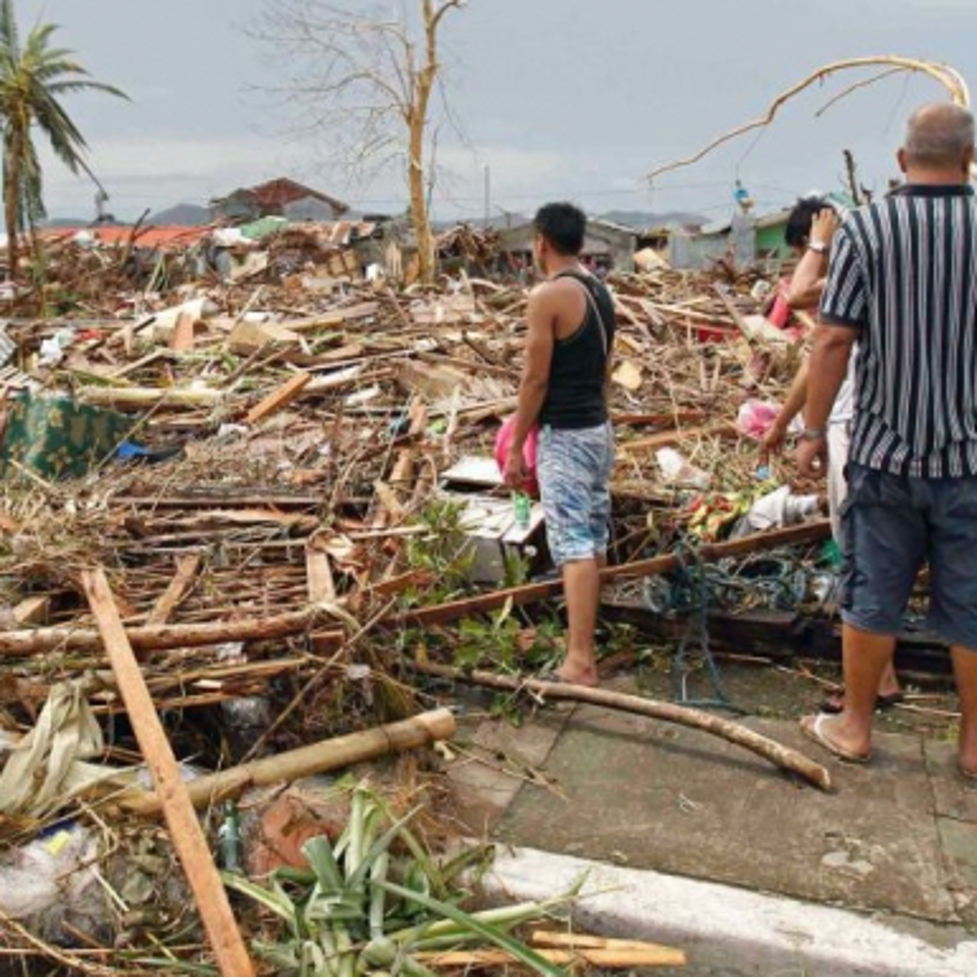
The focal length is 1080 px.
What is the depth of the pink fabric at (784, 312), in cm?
505.9
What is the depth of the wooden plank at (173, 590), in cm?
425.8
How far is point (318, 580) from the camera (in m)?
4.277
